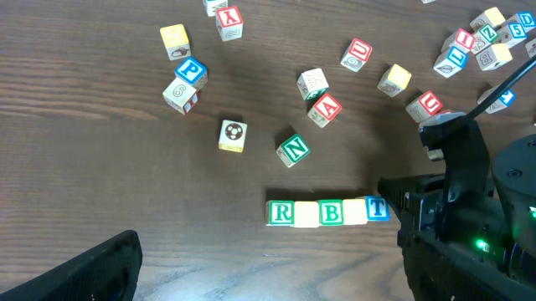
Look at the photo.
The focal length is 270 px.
Q1. If the arms must not cross, with one working from the image's left and the other from its right, which object goes to the left arm, the blue-bordered cube at [190, 71] or the pale block at [306, 208]? Answer in JSON.
A1. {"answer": "the blue-bordered cube"}

Q2. If the robot pushed the blue-bordered cube at [190, 71] sideways toward the pale block at [306, 208], would it push to the right or left, as seen by the camera? Answer in JSON.
A2. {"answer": "right"}

